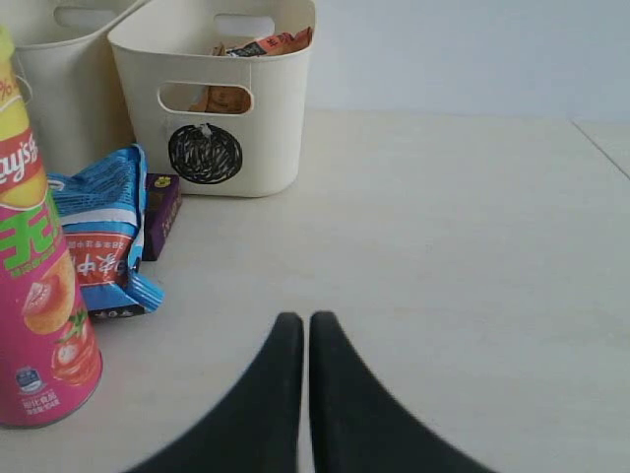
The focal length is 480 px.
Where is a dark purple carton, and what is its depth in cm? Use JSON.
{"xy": [162, 186], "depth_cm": 43.1}
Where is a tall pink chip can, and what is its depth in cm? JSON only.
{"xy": [51, 364], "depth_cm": 25.2}
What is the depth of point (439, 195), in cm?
49.4
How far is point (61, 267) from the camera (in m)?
0.236
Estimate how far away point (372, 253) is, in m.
0.414
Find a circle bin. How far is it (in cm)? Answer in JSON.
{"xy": [164, 41], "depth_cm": 54.5}
